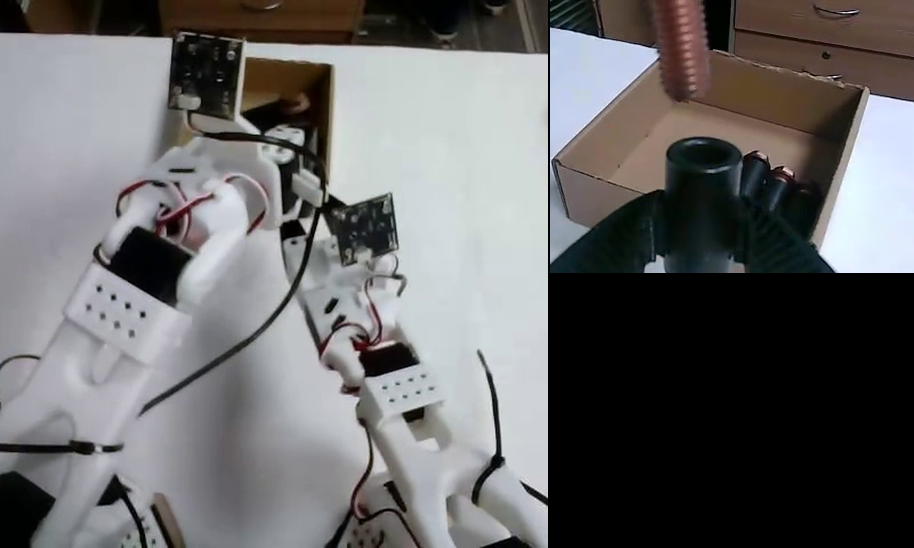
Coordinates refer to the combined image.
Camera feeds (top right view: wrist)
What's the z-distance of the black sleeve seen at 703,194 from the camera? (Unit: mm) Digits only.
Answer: 118
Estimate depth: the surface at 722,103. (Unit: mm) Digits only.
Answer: 386
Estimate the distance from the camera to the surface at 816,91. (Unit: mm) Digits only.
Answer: 349
